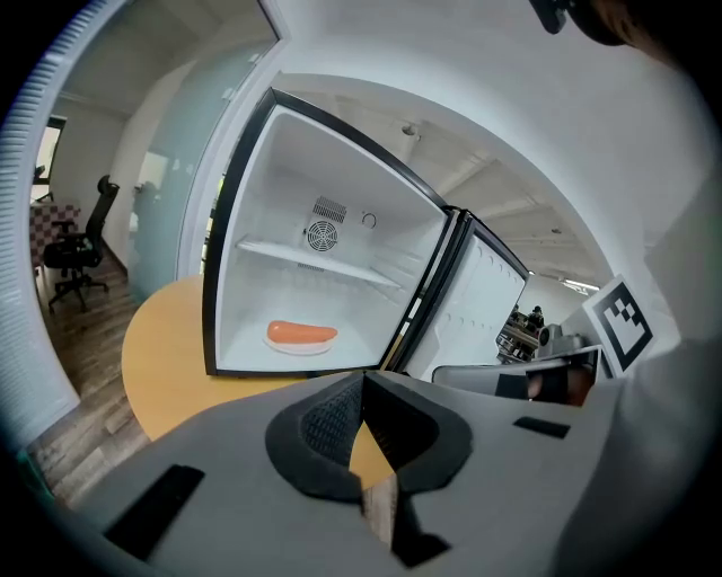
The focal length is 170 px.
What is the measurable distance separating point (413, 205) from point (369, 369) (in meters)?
0.410

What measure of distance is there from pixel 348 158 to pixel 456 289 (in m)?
0.347

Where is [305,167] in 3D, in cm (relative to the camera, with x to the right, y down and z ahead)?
(-12.0, -25.3, 30.5)

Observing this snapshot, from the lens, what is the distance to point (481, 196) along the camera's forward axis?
10.174 ft

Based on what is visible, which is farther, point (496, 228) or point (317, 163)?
point (496, 228)

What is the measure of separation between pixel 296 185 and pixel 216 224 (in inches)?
10.07

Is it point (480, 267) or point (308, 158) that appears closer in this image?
point (308, 158)

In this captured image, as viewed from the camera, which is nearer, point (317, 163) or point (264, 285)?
point (317, 163)

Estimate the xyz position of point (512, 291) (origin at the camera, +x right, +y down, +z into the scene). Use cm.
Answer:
(48.4, 1.3, 44.3)

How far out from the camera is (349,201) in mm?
435

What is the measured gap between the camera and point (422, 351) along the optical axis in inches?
15.75

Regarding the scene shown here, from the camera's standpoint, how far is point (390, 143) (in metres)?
2.358

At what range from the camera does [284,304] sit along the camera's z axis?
1.514 ft

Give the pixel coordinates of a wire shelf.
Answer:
(320, 263)

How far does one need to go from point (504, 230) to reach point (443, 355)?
4.392 m

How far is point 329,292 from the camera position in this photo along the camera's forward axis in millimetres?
522

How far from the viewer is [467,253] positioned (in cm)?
34.5

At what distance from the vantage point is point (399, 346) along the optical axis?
39.8 cm
